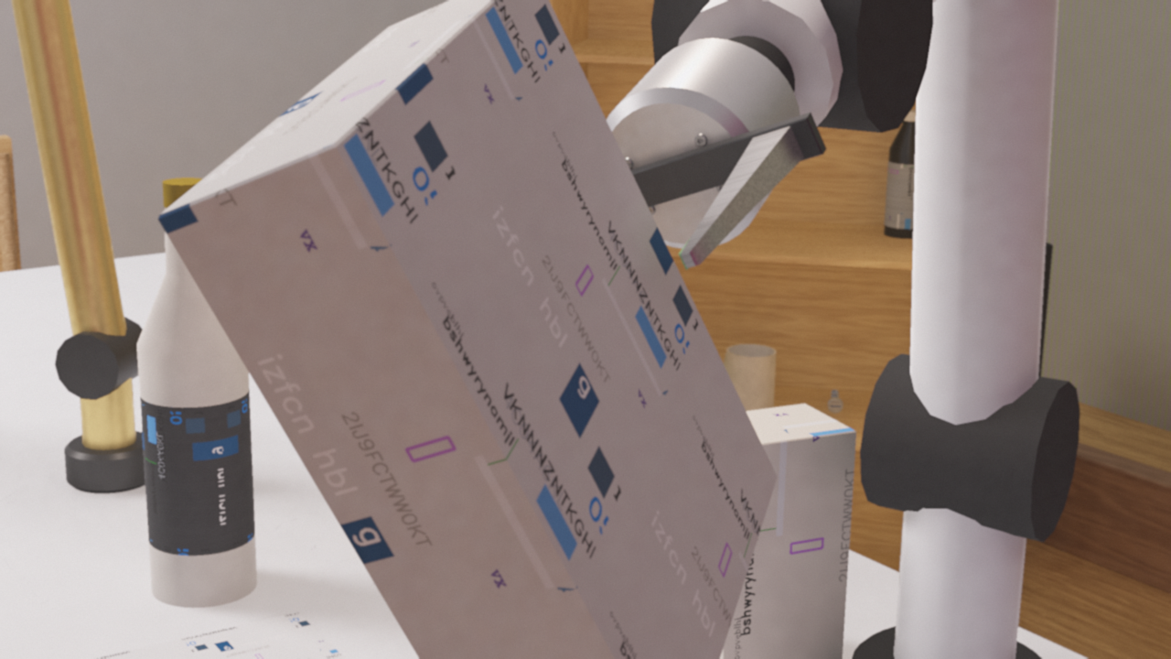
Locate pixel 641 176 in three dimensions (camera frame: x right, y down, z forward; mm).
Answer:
(22, -60, 638)

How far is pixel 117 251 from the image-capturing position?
417.4 cm

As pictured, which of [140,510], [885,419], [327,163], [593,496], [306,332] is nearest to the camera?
[327,163]

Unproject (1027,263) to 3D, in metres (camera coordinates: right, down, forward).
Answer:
(0.247, -0.037, 0.906)

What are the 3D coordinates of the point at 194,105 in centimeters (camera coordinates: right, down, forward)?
(-101.2, -57.9, 420.1)

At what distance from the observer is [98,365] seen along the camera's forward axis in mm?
1344

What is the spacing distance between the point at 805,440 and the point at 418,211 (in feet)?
2.041

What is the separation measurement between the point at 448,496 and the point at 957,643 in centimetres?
60.5

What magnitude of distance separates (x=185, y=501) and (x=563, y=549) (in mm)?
743

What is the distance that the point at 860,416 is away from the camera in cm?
242.3

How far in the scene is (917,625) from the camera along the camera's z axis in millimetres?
986

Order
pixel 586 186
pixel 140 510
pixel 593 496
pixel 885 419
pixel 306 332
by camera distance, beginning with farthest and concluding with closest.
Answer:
pixel 140 510 → pixel 885 419 → pixel 586 186 → pixel 593 496 → pixel 306 332

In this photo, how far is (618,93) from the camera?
98.50 inches

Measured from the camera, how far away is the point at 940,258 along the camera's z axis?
0.910 m

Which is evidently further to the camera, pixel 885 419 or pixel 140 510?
pixel 140 510

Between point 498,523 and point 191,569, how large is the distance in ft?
2.487

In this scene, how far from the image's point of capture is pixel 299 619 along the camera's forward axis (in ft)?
3.748

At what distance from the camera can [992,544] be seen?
37.69 inches

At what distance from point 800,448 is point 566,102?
0.523 meters

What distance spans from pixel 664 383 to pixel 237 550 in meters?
0.693

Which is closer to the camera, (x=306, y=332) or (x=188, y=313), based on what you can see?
(x=306, y=332)

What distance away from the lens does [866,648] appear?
103.4 cm

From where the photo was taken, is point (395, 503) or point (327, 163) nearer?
point (327, 163)
